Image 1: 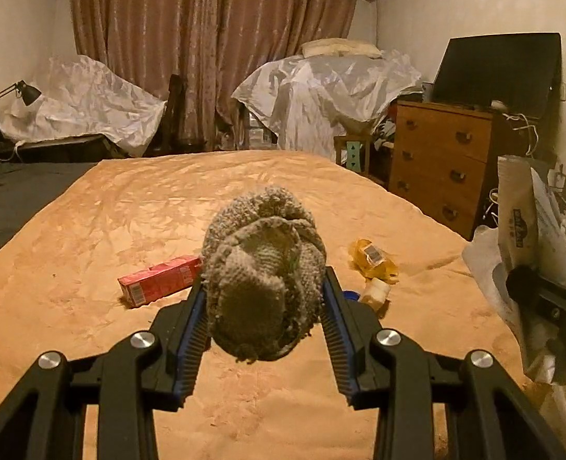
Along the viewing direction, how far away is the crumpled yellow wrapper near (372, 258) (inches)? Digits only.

20.1

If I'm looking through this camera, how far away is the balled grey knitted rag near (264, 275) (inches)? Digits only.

3.4

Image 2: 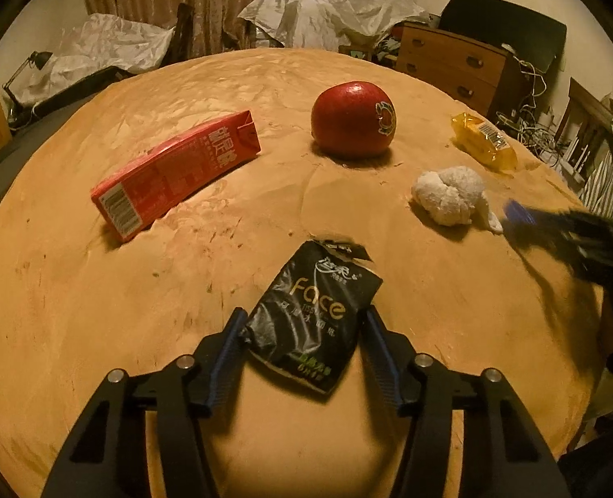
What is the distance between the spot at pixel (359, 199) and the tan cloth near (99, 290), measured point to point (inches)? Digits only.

7.0

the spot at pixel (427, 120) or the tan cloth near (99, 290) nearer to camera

tan cloth near (99, 290)

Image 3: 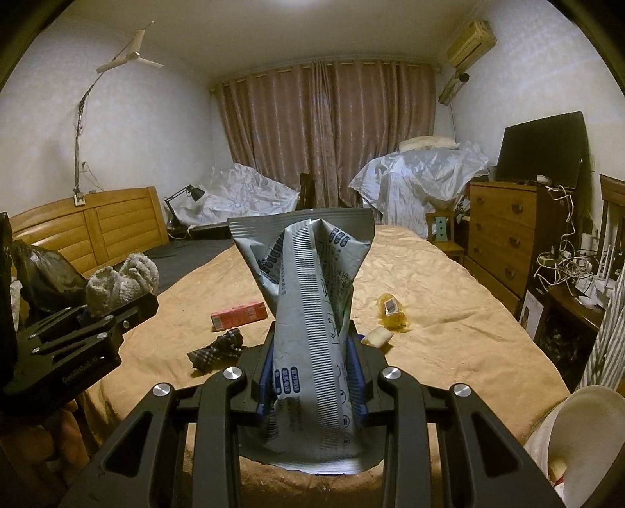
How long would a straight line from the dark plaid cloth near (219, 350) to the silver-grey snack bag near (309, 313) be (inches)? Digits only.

14.3

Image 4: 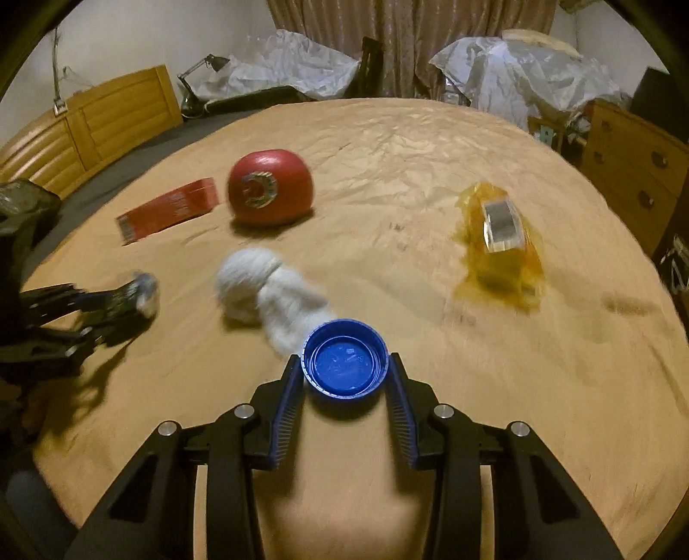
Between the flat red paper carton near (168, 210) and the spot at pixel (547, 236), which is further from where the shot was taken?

flat red paper carton near (168, 210)

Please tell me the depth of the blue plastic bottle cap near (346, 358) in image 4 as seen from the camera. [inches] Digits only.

4.4

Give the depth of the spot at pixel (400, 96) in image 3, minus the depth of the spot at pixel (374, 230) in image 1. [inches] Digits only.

55.5

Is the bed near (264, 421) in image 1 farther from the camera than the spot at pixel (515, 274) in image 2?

yes

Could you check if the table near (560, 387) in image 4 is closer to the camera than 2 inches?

no

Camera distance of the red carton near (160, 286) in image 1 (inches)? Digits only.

17.3

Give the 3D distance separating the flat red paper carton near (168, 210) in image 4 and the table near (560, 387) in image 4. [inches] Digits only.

14.3

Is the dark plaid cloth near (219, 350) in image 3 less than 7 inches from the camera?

no

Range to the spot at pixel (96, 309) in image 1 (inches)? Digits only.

15.7

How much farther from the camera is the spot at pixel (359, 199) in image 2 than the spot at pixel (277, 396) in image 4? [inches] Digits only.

3.2

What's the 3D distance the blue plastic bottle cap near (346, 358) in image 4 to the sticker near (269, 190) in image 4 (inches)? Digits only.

5.4

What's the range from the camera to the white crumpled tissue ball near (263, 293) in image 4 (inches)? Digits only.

5.2

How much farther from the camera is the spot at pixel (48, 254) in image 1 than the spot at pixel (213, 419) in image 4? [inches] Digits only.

15.9

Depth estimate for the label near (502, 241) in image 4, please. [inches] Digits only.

5.3

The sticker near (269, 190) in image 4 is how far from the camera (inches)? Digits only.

7.1

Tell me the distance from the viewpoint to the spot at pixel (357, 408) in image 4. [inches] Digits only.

4.5

